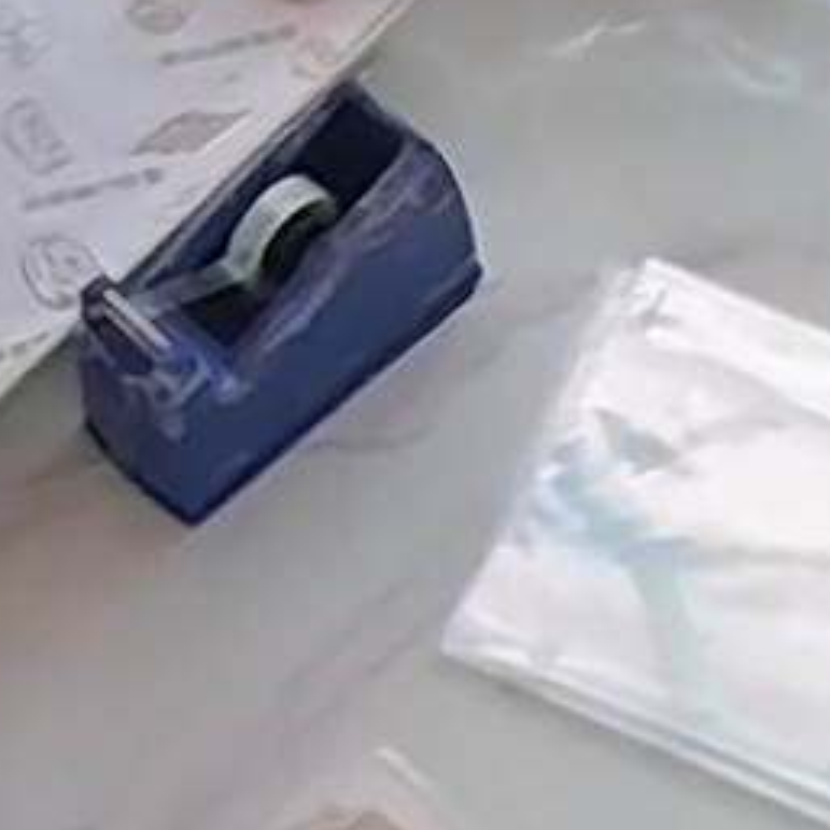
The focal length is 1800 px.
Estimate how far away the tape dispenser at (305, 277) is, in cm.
58.3
